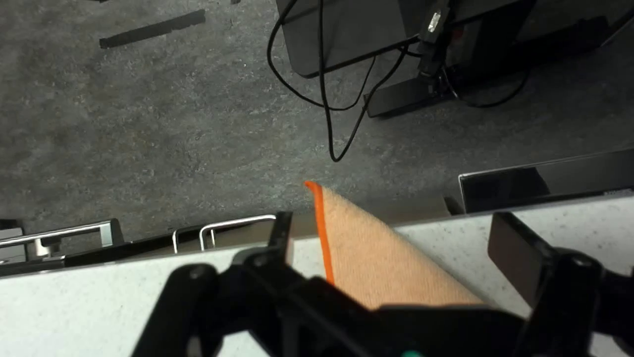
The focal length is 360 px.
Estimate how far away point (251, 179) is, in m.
1.324
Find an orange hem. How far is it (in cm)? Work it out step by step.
Pixel: (320, 217)
Opposite edges: (312, 181), (333, 274)
Apparent size = √((333 − 312)² + (274 − 181)²) = 95 px
Actual size ≈ 6.7 cm
Distance from the camera = focal length × actual size / apparent size = 360 × 6.7 / 95 = 25.4 cm
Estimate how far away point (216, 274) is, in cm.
11.1
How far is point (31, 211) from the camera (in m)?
1.717
